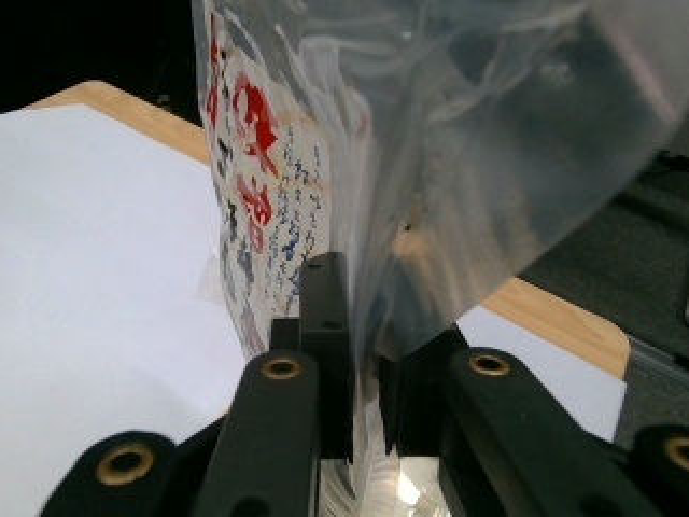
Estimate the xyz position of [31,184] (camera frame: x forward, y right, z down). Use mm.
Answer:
(498, -349, -83)

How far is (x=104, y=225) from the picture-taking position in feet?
1.53

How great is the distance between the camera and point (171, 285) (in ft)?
1.39

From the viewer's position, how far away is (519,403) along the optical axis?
0.06 m

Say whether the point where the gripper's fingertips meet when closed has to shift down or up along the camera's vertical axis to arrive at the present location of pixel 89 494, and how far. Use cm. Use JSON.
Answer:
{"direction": "down", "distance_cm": 1.9}

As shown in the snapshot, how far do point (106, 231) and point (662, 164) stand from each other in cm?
198.1

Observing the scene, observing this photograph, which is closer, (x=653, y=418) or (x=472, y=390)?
(x=472, y=390)

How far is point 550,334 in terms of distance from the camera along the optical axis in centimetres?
45.0

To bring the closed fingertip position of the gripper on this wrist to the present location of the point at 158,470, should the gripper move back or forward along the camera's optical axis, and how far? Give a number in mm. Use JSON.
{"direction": "back", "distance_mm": 60}

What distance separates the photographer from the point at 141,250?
1.473ft

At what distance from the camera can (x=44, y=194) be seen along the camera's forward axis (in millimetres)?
488

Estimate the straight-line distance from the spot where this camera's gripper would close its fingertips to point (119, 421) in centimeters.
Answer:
30.1

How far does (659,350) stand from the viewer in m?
1.27

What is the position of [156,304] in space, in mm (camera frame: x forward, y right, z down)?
(408, -168, 41)

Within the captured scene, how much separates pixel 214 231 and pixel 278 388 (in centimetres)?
43.3

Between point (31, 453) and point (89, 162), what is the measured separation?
34.3 cm

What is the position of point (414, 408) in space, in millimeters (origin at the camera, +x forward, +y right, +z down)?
(78, 11, 25)

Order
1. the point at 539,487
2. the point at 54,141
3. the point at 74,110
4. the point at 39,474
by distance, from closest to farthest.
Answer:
1. the point at 539,487
2. the point at 39,474
3. the point at 54,141
4. the point at 74,110

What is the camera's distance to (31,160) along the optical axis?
0.53m

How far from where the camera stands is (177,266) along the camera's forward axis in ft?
1.45

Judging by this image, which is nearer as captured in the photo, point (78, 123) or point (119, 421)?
point (119, 421)

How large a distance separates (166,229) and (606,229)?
153.2 cm

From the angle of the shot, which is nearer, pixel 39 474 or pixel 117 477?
pixel 117 477

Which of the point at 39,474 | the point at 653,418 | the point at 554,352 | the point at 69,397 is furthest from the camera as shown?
the point at 653,418

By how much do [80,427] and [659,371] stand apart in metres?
1.34

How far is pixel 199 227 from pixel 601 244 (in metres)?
1.44

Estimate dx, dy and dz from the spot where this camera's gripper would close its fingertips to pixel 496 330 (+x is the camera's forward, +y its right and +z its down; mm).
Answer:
(315, 133, 58)
